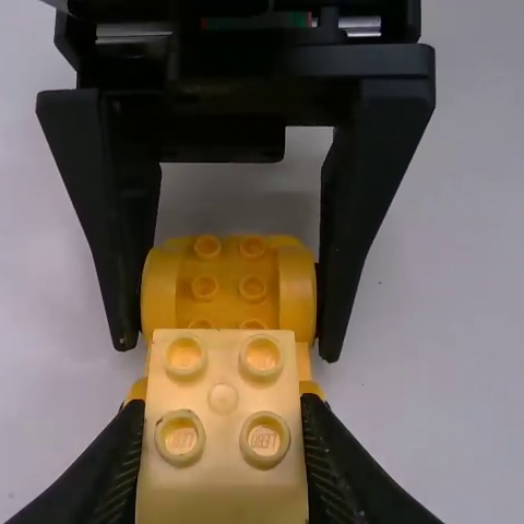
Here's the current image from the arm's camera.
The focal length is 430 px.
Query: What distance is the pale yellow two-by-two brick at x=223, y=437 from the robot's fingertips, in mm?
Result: 14 millimeters
